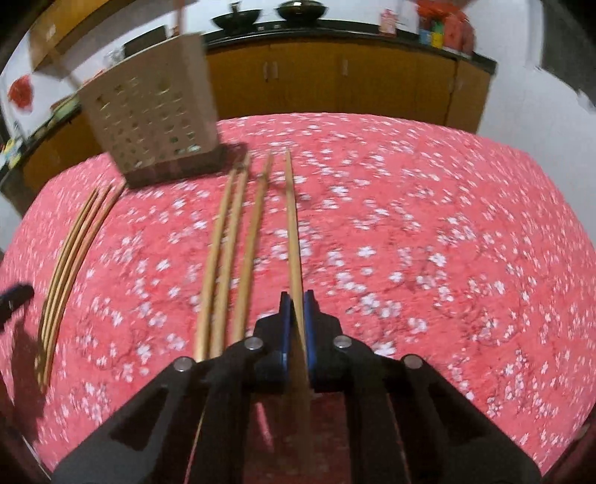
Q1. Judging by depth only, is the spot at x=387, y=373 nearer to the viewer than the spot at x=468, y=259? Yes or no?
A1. yes

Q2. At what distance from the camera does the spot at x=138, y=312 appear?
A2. 0.127 m

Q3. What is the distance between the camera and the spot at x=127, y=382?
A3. 0.096 m

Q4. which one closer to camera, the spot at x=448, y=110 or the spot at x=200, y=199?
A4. the spot at x=200, y=199

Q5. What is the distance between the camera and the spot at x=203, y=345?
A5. 0.115 m

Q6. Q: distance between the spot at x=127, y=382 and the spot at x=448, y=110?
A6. 1.852 m

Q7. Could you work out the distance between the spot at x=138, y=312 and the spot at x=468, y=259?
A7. 0.247 m

